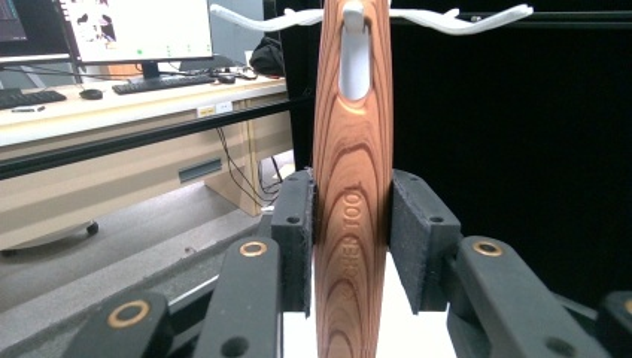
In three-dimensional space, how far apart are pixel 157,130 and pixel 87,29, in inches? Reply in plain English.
The 3D distance between pixel 157,130 and pixel 87,29 comes to 28.6 inches.
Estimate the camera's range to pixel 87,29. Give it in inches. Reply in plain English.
Pixel 87,29 has a depth from the camera of 52.9 inches.
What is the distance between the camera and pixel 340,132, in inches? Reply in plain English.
The camera is separated from pixel 340,132 by 3.7 inches.
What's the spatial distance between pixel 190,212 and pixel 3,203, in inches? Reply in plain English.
As the crow flies, pixel 190,212 to pixel 3,203 is 34.1 inches.
